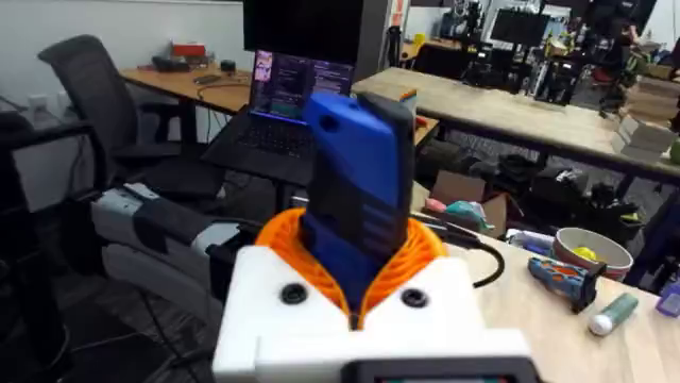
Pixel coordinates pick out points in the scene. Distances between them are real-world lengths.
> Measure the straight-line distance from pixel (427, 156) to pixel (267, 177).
161.3 cm
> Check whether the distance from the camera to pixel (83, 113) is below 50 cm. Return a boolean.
False
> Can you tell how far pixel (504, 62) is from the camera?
387.6 cm
